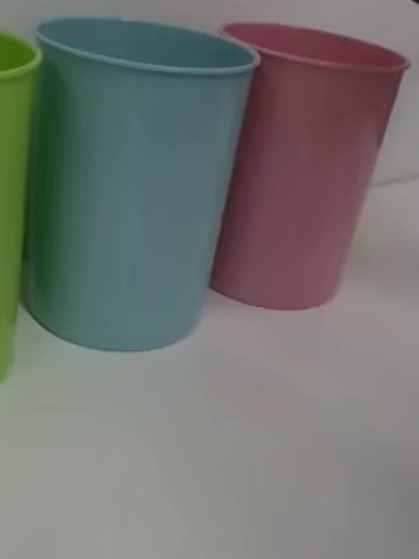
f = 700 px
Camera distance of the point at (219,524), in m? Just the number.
0.392

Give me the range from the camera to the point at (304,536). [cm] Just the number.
39.5

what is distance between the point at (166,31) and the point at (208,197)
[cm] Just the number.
16.4

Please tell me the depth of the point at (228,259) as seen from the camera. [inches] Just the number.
23.6

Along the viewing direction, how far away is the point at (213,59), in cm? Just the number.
53.8

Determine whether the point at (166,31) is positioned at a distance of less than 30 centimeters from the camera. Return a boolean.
False

